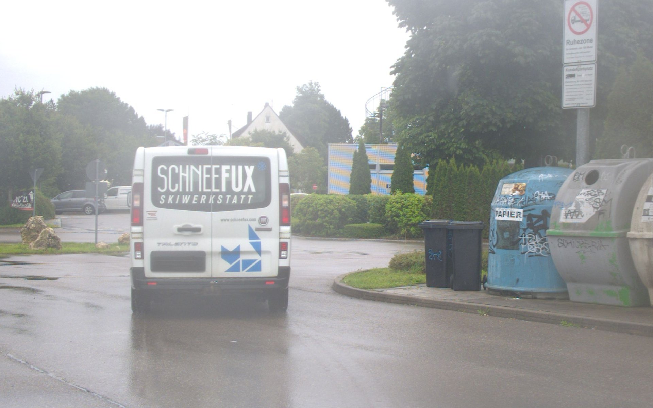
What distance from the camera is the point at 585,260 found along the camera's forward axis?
13.4 m

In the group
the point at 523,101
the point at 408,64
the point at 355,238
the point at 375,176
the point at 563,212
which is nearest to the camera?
the point at 563,212

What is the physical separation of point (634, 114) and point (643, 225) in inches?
117

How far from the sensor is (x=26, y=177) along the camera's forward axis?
55.6 m

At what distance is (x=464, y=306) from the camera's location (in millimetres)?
13883

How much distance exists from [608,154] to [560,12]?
276 centimetres

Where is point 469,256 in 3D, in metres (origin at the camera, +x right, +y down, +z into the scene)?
(1.91, 0.74, 15.33)

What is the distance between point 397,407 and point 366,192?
4932cm

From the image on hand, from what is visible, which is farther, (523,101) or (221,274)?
(523,101)

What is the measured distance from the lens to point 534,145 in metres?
18.5

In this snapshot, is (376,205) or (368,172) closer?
(376,205)

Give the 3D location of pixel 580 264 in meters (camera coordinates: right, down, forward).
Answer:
(2.96, 0.74, 13.46)

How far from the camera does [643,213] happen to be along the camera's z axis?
13.0 meters

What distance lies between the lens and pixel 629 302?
13.1 meters

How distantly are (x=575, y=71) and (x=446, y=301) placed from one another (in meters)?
3.90

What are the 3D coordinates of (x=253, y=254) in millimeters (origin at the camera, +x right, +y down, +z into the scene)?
(-788, 606, 12918)

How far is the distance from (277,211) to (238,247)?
58 cm

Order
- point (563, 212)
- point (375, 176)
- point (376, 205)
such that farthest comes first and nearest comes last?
point (375, 176)
point (376, 205)
point (563, 212)

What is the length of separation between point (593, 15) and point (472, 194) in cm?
2811

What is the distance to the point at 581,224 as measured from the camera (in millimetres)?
13328

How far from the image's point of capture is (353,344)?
1105 centimetres

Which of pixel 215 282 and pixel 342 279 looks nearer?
pixel 215 282

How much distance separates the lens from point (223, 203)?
42.3ft
